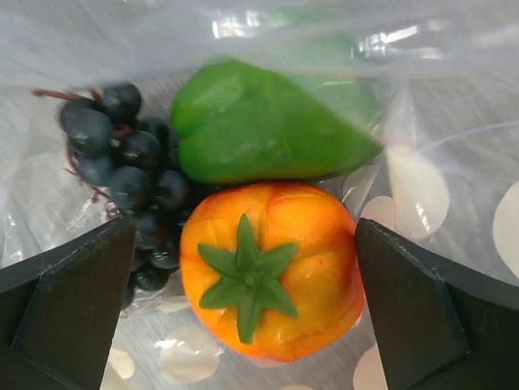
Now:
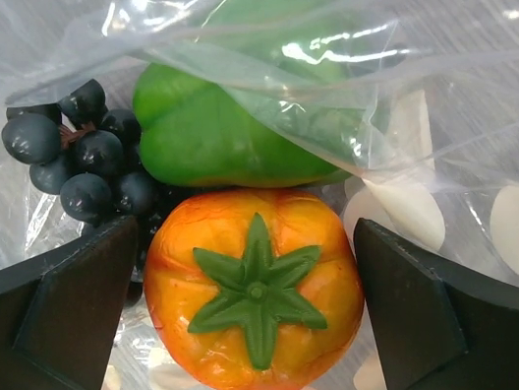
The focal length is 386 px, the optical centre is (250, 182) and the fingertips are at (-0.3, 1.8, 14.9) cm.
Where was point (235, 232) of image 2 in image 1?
[229, 230]
